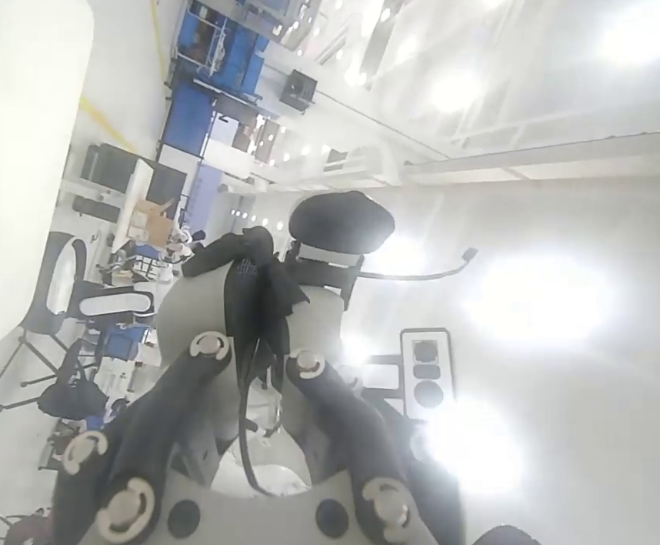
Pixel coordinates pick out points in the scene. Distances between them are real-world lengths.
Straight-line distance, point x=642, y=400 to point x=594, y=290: 110.7 centimetres.
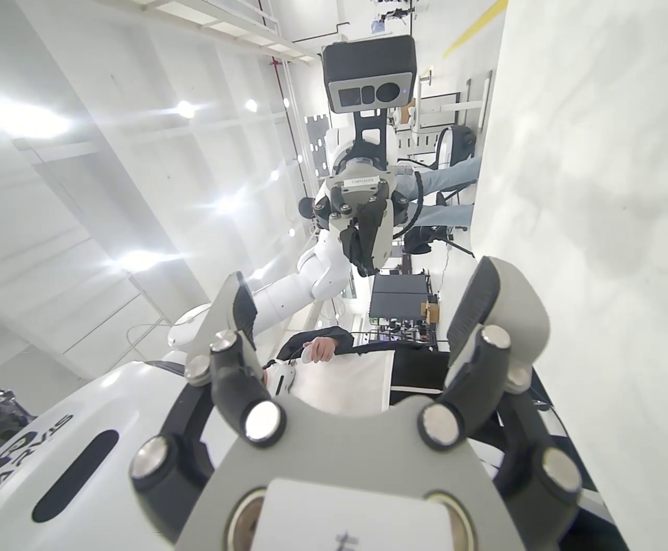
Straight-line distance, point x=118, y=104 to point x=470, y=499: 543.8 centimetres.
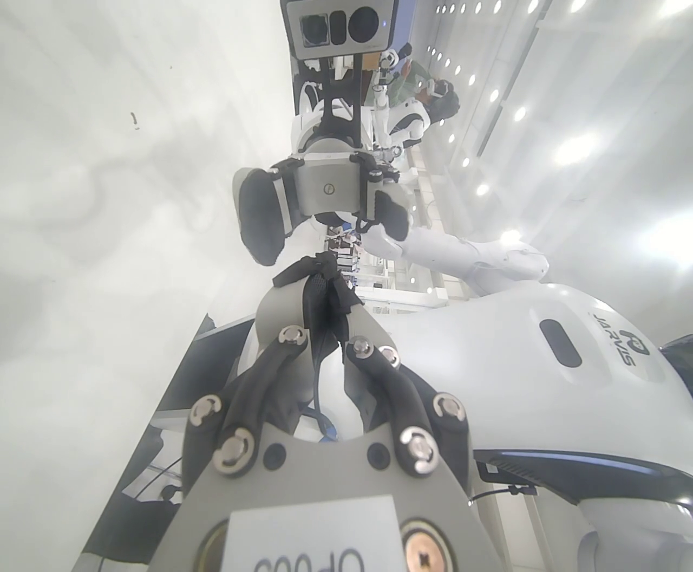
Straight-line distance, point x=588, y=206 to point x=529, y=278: 440.0 centimetres.
